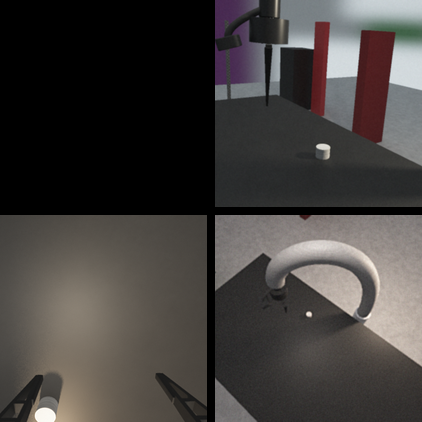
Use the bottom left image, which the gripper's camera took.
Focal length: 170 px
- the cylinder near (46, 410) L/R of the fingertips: Left
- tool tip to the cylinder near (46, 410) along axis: 8 cm
